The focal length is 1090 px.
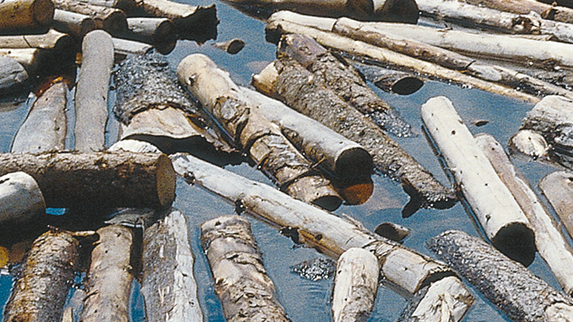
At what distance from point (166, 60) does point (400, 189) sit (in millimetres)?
3745

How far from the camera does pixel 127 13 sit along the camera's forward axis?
40.4 feet

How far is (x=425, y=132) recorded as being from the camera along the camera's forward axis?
9.60 m

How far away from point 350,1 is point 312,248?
172 inches

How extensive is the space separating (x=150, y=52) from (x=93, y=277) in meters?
4.34

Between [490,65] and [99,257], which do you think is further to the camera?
[490,65]

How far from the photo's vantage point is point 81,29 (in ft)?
38.5

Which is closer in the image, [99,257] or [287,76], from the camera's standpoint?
[99,257]

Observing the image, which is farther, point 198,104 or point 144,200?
point 198,104

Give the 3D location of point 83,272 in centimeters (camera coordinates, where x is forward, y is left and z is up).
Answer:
(790, 141, -78)

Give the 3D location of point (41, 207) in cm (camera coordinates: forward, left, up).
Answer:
(835, 181, -34)

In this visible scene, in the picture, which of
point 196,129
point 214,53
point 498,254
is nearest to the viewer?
point 498,254

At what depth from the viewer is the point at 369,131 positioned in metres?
9.20

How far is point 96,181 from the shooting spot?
834 centimetres

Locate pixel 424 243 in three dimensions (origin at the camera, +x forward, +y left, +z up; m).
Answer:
(8.03, -1.02, -0.61)

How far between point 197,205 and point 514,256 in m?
2.54

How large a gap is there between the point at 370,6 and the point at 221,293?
5.18 meters

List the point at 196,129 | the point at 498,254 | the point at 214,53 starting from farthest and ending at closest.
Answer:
the point at 214,53 > the point at 196,129 > the point at 498,254

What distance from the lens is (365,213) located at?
8.49 metres

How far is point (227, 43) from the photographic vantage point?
1186 cm

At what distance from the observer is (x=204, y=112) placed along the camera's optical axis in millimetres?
10332

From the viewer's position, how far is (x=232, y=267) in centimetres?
753

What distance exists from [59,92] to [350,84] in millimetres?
2856
